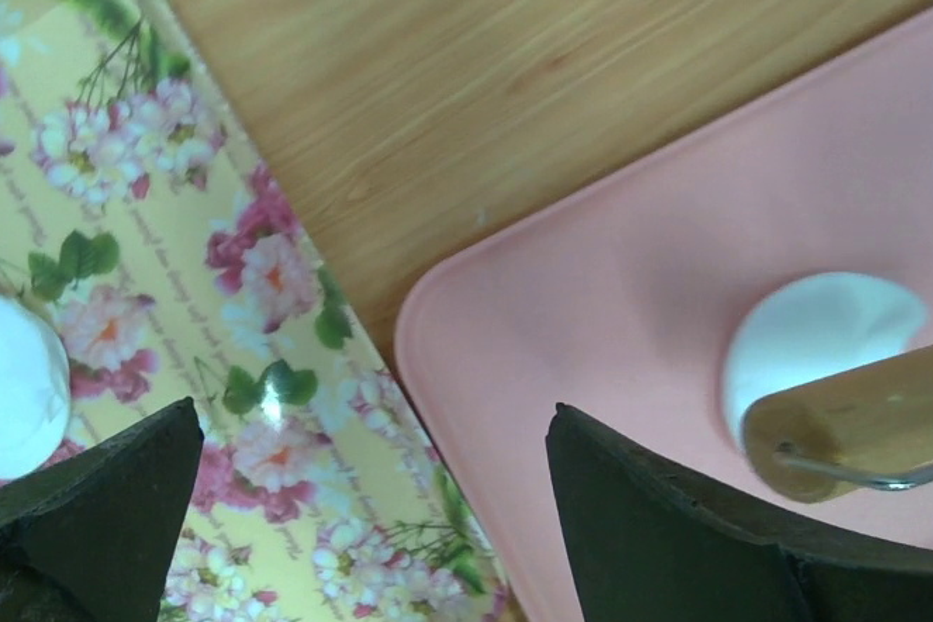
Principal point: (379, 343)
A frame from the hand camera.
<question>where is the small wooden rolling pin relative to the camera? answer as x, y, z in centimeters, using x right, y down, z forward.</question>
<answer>[12.6, 2.0, 15.5]</answer>
